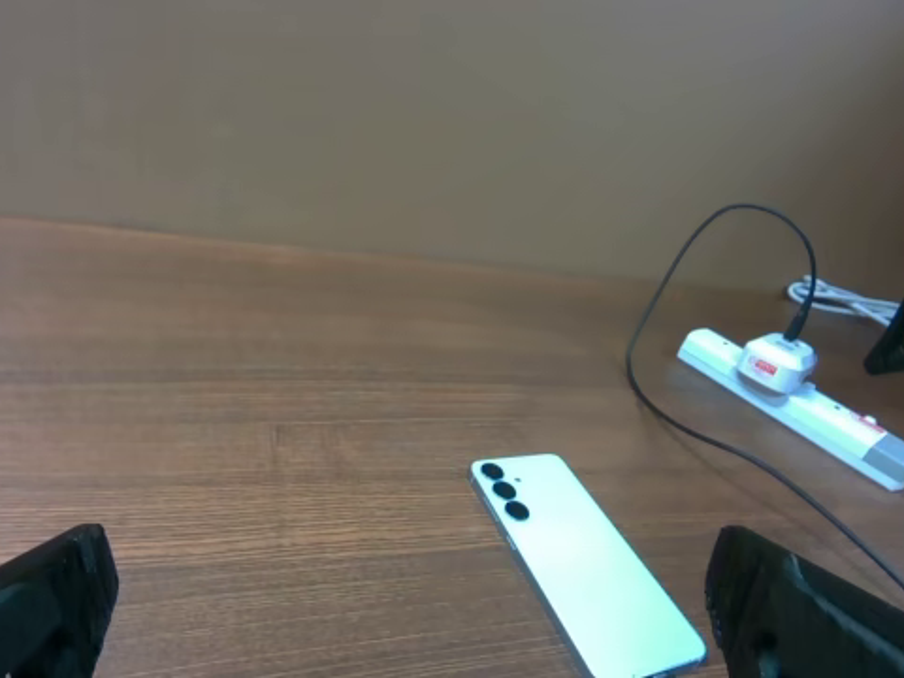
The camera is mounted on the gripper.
Prompt: Left or right of the gripper: the phone at pixel 622,624?
A. left B. right
Response: B. right

Prompt: In the hand cam, gripper up or down to aim squarely at the phone at pixel 622,624?
A. down B. up
Response: A. down

Prompt: Teleop check — nudging the hand 3.3 in forward, would it still be short of the phone at pixel 622,624?
A. Yes B. No
Response: A. Yes

